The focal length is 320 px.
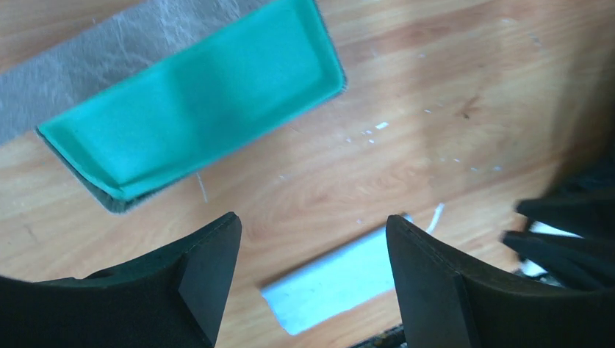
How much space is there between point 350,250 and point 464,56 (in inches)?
6.74

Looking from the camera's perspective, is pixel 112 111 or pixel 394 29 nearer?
pixel 112 111

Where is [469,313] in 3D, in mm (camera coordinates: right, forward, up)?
(36, 68, -31)

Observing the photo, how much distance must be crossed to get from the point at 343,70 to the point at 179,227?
15.3 centimetres

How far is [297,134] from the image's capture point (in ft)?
0.70

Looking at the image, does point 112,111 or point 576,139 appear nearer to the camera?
point 112,111

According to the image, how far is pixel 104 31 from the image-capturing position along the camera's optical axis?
0.322 ft

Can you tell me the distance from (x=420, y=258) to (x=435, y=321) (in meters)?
0.02

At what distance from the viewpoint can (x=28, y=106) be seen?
0.331 ft

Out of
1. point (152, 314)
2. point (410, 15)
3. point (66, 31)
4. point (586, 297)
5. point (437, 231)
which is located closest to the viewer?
point (586, 297)

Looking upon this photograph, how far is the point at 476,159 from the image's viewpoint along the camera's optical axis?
0.26 m

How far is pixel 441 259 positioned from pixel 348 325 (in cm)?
24.3

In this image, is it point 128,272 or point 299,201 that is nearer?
point 128,272

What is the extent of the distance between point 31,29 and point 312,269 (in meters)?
0.23

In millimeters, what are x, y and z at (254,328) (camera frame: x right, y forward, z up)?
(-45, 269, -132)

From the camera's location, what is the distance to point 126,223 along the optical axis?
0.21m

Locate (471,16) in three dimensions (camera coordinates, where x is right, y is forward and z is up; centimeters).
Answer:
(11.3, 21.5, 10.9)

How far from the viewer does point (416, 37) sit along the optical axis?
211 mm

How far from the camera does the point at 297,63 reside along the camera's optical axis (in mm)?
195

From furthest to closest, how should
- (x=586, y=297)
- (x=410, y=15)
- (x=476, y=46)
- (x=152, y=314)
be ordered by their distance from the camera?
(x=476, y=46) → (x=410, y=15) → (x=152, y=314) → (x=586, y=297)

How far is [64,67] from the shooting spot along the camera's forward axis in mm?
99

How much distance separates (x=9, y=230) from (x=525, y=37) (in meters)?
0.37

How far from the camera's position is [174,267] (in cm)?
8.1
